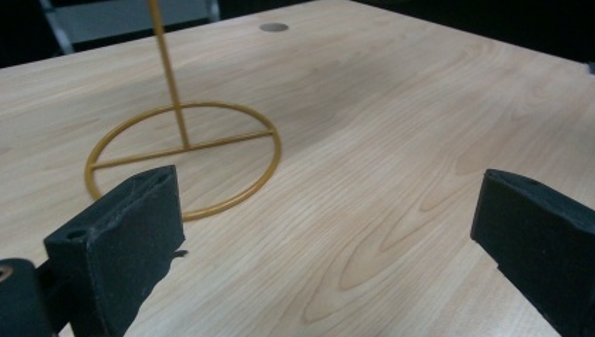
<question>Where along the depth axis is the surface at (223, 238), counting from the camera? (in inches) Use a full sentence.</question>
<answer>The surface at (223, 238) is at a depth of 7.8 in.</answer>
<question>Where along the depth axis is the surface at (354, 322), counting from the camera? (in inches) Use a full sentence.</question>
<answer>The surface at (354, 322) is at a depth of 6.3 in.</answer>
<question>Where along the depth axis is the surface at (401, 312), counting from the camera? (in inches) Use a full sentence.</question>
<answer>The surface at (401, 312) is at a depth of 6.5 in.</answer>
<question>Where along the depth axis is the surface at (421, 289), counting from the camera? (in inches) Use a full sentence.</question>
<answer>The surface at (421, 289) is at a depth of 6.9 in.</answer>
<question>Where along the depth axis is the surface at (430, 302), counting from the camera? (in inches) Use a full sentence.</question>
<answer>The surface at (430, 302) is at a depth of 6.7 in.</answer>
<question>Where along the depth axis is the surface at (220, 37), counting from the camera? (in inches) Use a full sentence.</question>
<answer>The surface at (220, 37) is at a depth of 18.9 in.</answer>
